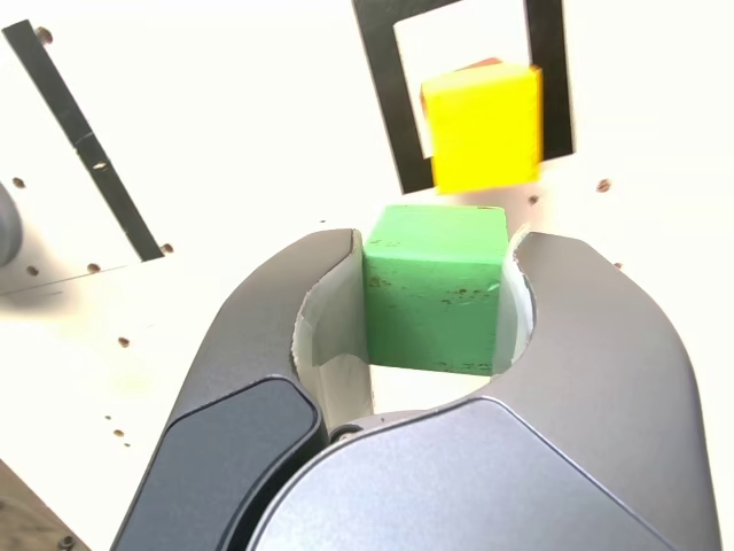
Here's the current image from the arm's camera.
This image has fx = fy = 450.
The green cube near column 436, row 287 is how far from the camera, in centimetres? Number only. 10.8
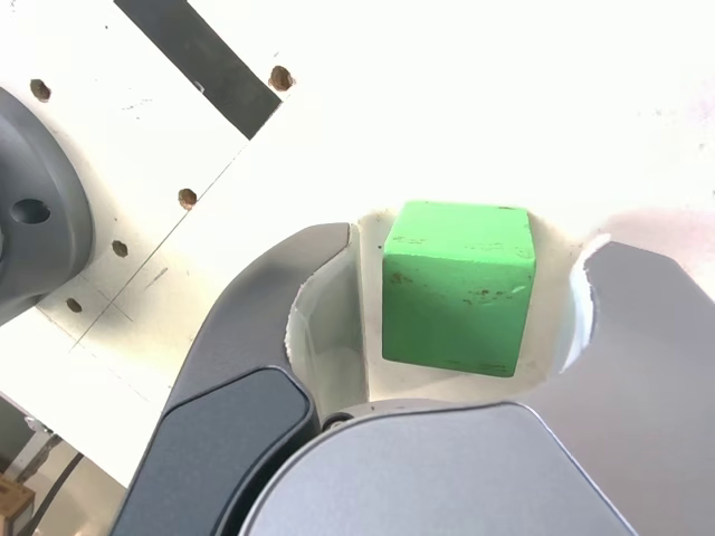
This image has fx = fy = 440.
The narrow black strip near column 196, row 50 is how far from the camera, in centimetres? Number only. 14.7
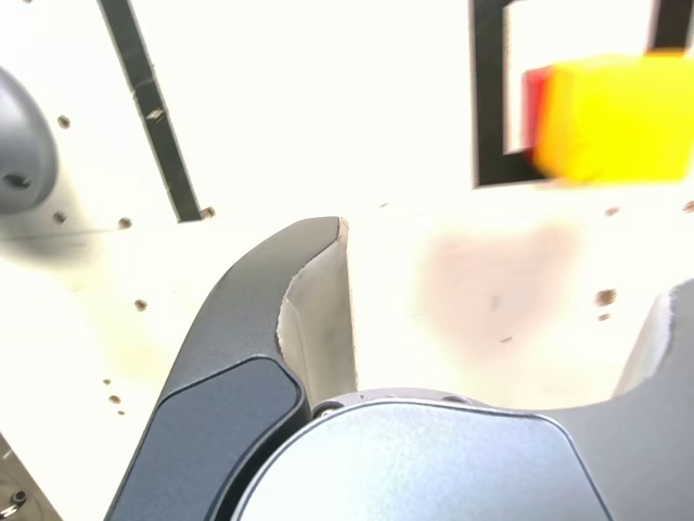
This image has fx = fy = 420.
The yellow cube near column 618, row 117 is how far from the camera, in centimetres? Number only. 14.0
